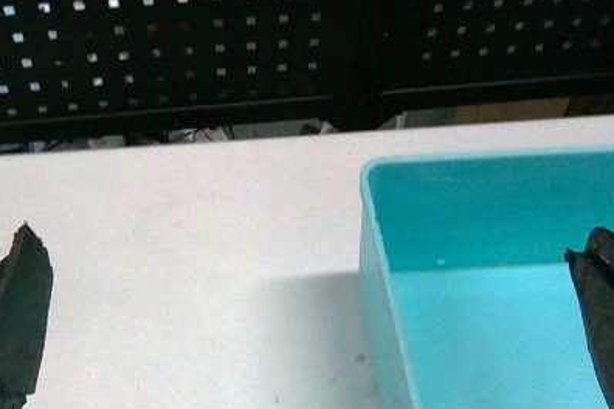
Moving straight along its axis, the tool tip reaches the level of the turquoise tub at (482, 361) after 14.9 centimeters.
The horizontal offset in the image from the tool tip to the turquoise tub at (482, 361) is 11.2 centimeters to the right.
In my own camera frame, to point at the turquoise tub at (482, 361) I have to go down.
